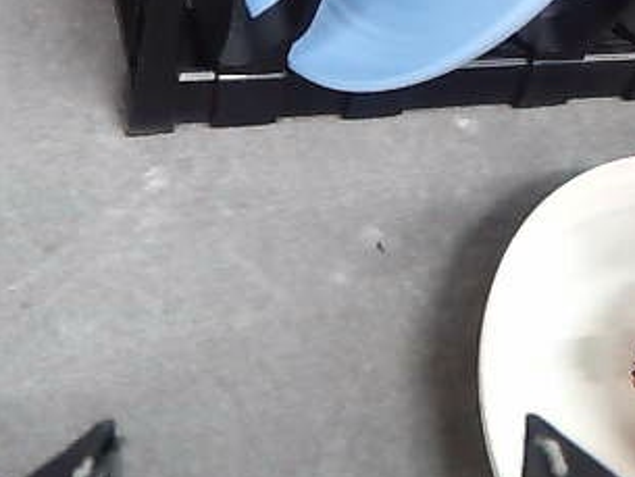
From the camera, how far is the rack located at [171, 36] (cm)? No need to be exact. approx. 29cm
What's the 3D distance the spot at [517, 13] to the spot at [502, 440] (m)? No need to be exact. approx. 0.12m
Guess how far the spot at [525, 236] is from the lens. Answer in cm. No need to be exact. approx. 32cm
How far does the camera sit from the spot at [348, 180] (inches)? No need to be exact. approx. 13in
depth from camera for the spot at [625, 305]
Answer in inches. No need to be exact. approx. 13in
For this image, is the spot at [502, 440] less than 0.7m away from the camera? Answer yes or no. yes
